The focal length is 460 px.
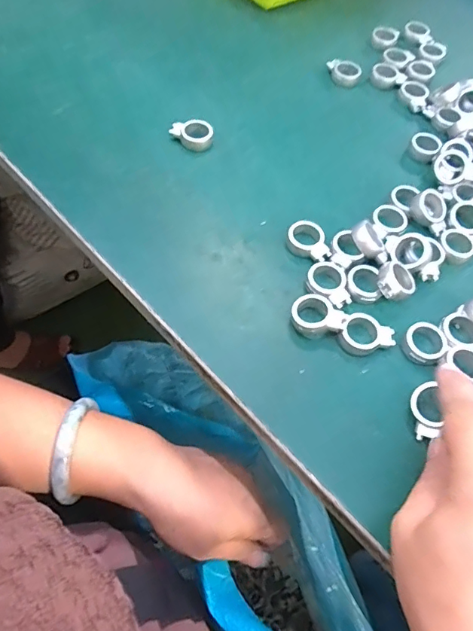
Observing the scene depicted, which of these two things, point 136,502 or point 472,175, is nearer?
point 136,502

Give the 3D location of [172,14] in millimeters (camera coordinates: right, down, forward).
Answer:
(-64, -301, 465)

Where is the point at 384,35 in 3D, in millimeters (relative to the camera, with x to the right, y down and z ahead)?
(146, -276, 458)

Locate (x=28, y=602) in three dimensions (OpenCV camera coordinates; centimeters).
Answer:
(-7.9, 10.9, 17.6)

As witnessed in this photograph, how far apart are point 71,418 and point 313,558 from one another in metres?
0.202

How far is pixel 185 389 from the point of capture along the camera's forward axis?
0.466m

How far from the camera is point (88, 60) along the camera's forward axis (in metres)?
0.421

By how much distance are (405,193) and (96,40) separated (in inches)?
12.69

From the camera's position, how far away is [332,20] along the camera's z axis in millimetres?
485

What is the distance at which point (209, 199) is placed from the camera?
13.64 inches

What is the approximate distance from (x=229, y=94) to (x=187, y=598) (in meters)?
0.404

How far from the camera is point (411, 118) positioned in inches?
16.27

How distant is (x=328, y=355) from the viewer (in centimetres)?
29.0

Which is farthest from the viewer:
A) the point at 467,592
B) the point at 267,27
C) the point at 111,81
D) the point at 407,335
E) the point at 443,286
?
the point at 267,27

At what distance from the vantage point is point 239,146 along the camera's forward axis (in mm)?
378

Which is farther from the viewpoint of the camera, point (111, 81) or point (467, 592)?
point (111, 81)

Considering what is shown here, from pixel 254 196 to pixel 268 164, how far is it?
0.037m

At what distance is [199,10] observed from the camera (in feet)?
1.547

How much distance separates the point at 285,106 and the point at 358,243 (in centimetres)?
16.5

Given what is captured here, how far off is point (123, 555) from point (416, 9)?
0.608 m

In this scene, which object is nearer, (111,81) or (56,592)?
(56,592)

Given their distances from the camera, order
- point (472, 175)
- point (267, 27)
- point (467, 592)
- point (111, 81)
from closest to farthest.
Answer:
point (467, 592) < point (472, 175) < point (111, 81) < point (267, 27)

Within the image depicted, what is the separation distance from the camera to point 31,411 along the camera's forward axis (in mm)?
300
